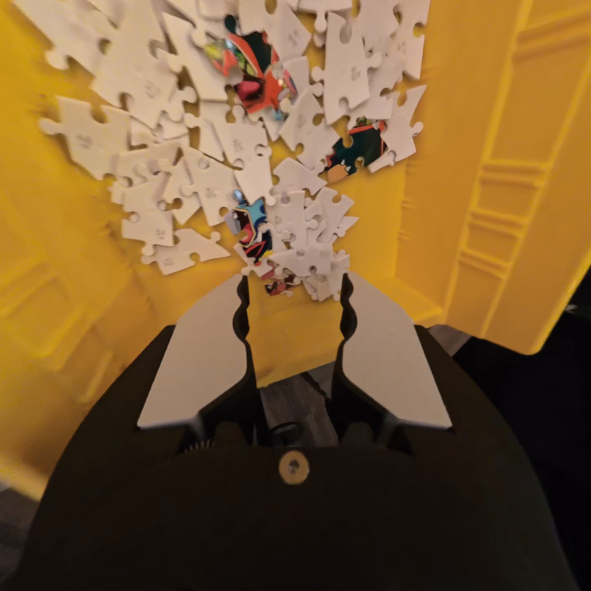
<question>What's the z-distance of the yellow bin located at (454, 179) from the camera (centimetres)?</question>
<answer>About 13.9cm.</answer>
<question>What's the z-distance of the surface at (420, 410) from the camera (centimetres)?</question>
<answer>About 6.3cm.</answer>
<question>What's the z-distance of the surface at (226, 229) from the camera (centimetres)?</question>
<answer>About 14.6cm.</answer>
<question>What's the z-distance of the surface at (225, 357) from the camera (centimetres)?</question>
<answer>About 7.8cm.</answer>
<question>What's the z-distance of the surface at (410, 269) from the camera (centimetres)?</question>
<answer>About 19.0cm.</answer>
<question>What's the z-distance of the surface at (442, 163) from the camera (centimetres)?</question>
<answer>About 14.2cm.</answer>
